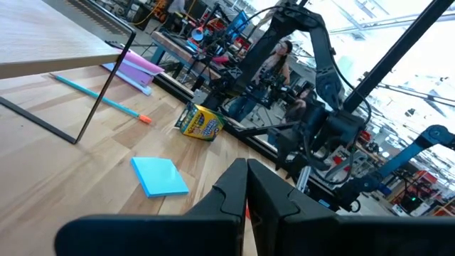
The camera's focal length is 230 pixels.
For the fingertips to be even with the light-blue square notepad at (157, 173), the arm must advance 0.228 meters.
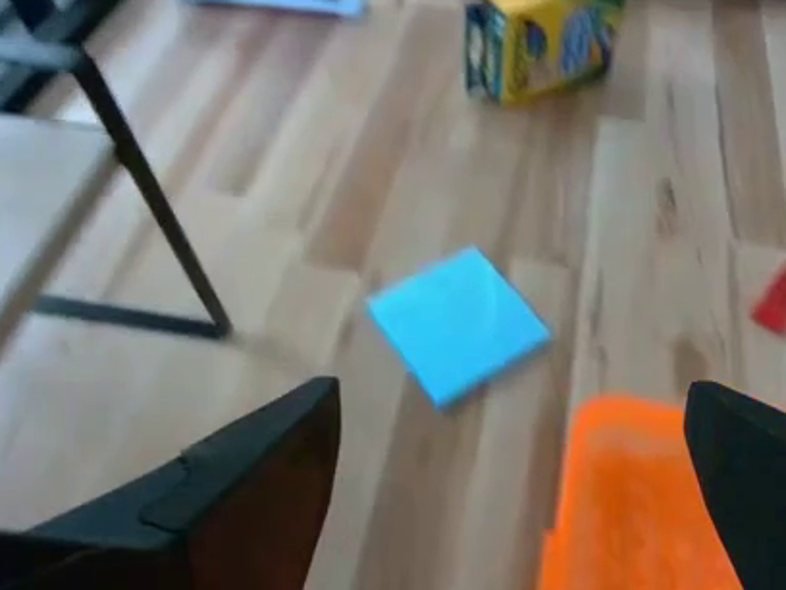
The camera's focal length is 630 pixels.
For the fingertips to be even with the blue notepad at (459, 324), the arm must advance 0.229 meters.
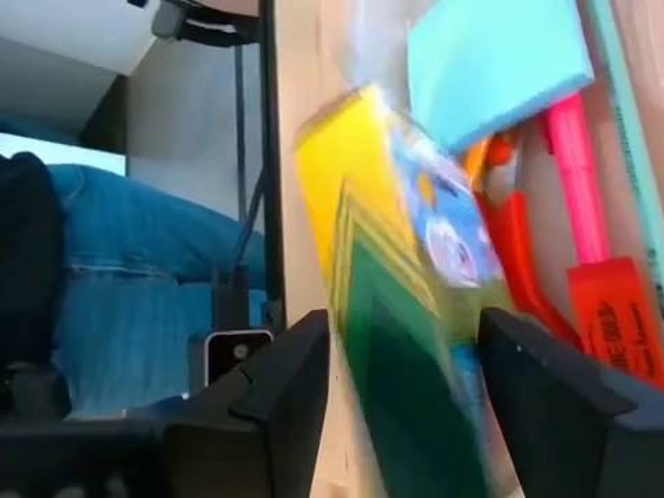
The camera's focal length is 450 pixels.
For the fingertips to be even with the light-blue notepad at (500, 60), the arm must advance 0.075 meters.
